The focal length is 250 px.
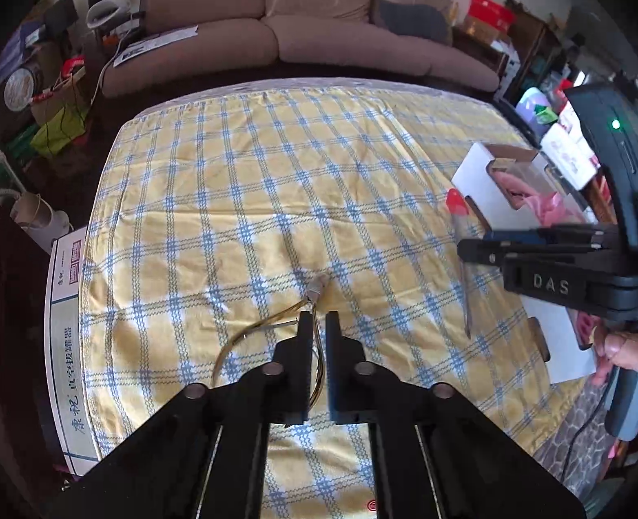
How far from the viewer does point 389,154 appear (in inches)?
9.73

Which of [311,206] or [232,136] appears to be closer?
[311,206]

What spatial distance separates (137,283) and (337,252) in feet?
0.489

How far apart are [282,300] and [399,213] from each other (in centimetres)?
12.4

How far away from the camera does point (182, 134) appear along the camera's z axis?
0.229 meters

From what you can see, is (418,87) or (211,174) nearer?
(211,174)

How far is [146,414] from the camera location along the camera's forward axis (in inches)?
4.18

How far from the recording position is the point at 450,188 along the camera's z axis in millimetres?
238

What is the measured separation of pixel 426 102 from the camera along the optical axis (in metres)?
0.346

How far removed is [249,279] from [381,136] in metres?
0.218

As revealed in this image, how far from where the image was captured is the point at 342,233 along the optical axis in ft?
0.621

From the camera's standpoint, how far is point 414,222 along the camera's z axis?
20.5cm

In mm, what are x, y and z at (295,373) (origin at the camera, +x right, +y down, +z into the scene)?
(-7, 36, 73)

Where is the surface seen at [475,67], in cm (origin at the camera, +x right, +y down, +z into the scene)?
(80.9, -97.8, 81.6)

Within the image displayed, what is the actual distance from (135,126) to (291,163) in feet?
0.764

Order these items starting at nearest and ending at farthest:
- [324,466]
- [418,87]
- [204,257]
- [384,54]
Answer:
[324,466] → [204,257] → [418,87] → [384,54]

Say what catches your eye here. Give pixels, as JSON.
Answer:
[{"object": "cable", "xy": [239, 335]}]

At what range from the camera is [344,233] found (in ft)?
0.621
